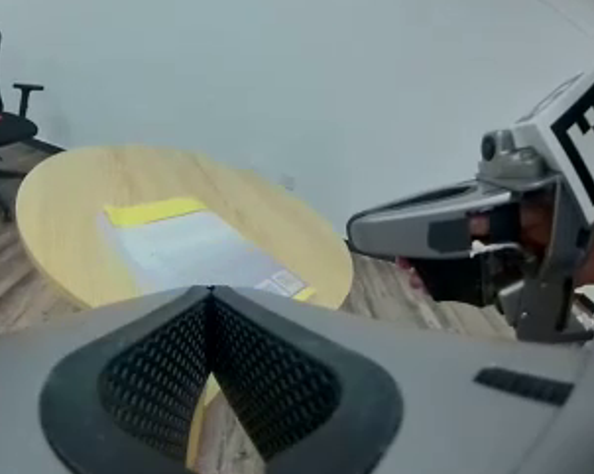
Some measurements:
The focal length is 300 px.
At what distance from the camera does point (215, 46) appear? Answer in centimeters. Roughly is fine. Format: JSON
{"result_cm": 146}
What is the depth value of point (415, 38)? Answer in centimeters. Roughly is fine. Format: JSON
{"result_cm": 159}
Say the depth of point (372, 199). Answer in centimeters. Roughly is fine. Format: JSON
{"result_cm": 208}
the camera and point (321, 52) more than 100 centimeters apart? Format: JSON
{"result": true}
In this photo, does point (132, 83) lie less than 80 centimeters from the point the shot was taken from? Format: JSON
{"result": false}
